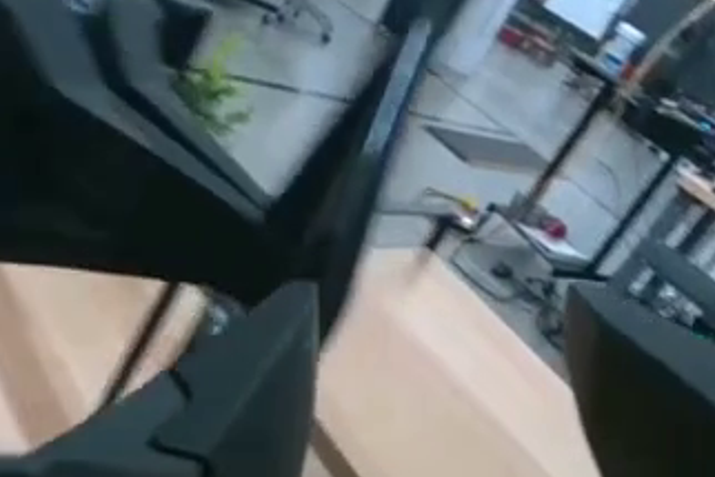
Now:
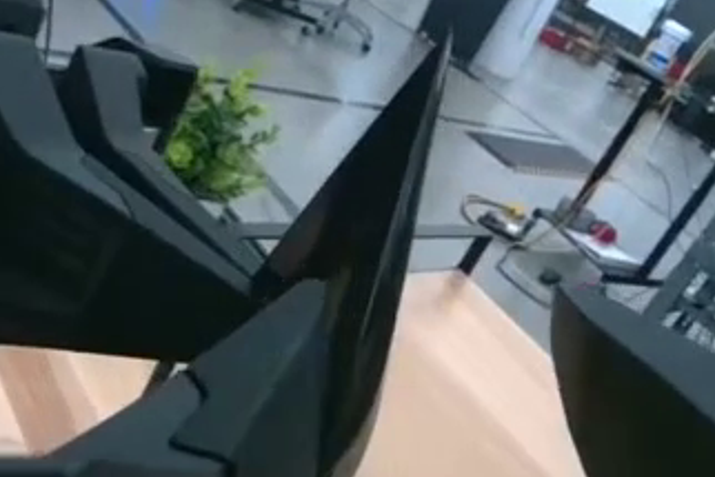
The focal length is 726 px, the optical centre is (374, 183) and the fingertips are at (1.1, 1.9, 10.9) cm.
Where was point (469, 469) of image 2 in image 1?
[444, 429]
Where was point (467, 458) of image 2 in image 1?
[442, 419]
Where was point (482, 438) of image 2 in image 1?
[455, 402]
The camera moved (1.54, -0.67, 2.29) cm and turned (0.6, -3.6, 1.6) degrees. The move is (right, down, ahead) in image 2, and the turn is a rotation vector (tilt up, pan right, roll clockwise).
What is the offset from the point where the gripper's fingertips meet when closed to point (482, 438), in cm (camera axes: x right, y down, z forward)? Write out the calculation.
Same point in image 1: (455, 402)
Lens distortion: small
With the camera's turn undone = (455, 402) rotated by (-0.6, 3.6, -1.6) degrees = (508, 409)
Parallax in y = 409 - 438 = -29 px
Pixels from centre = 409 - 183 = 226 px
Depth = (focal length · move down - pixels from centre · move ahead) / parallax = (726 · (-0.67) - 226 · 2.29) / (-29) = (-486.42 - 517.54) / (-29) = -1003.96 / (-29) = 34.6 cm
Right of the camera = (x - centre x) · depth / focal length = (482 - 374) · 34.6 / 726 = 5.1 cm
Down from the camera = (y - centre y) · depth / focal length = (438 - 183) · 34.6 / 726 = 12.2 cm
Offset = (right, down, depth) - fingertips = (5.1, 12.2, 34.6) - (1.1, 1.9, 10.9) = (4.0, 10.3, 23.7) cm
Would the fingertips close on that exact spot? no
